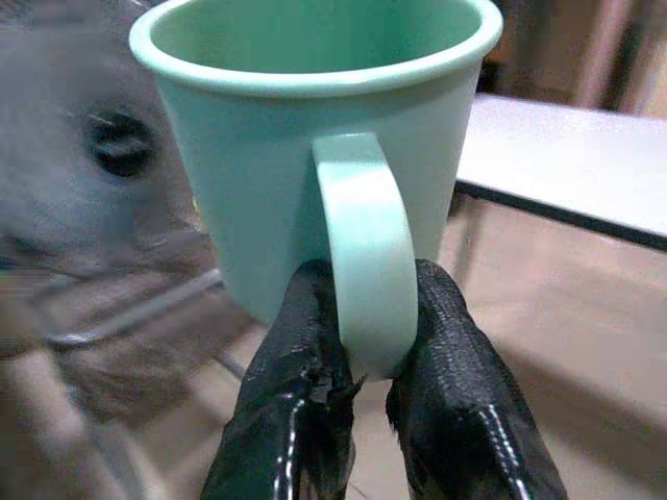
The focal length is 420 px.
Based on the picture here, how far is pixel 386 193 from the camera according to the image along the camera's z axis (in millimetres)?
68

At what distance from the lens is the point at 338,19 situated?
130 mm

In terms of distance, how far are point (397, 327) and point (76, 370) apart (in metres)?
0.720

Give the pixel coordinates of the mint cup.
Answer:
(312, 135)

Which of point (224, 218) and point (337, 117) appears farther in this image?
point (224, 218)

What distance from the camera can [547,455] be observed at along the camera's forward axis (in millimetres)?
55

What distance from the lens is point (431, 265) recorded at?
0.085 meters

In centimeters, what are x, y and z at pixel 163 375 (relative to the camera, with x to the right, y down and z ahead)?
(-29.3, 22.5, 72.1)

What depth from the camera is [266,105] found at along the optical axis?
0.244 ft

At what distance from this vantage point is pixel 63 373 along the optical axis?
25.54 inches

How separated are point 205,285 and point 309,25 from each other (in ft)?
2.249

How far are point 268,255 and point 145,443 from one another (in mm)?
958

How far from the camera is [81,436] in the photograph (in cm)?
90.0

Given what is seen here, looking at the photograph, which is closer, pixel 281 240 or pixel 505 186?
pixel 281 240

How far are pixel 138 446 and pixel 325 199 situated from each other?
1.000m

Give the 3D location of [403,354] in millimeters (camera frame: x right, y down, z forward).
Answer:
(11, 17, 66)

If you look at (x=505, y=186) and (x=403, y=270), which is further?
(x=505, y=186)

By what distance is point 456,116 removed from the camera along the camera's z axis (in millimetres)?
91
